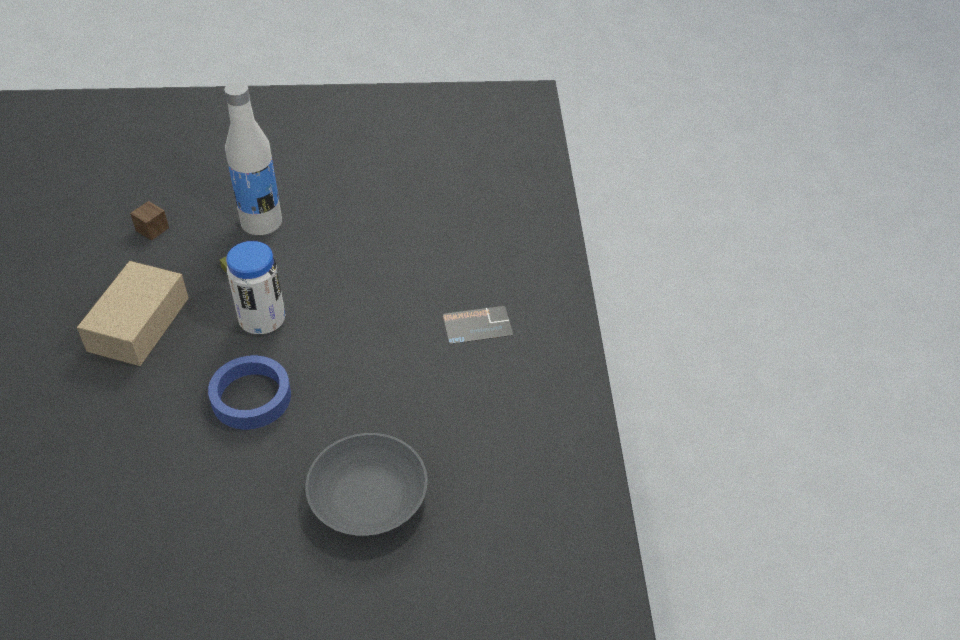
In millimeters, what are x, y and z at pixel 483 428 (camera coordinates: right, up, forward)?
(4, -133, 1258)

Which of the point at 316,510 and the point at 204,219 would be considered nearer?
the point at 316,510

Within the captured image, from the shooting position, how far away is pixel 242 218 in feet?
4.833

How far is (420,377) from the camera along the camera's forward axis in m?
1.311

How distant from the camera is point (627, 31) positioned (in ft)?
11.098

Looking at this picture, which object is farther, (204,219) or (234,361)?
(204,219)

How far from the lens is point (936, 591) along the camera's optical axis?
79.89 inches

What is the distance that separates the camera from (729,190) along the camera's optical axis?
9.334 ft

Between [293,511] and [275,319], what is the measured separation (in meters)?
0.282

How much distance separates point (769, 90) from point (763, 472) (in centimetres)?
143.8

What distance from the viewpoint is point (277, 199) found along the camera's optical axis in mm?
1470

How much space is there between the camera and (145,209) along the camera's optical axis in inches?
57.83

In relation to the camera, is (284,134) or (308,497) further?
(284,134)

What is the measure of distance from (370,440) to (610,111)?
2.088 metres

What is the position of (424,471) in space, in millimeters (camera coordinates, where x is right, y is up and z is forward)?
(-64, -174, 1177)

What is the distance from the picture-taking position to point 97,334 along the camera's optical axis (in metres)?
1.293

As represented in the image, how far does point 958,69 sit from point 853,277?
1097mm
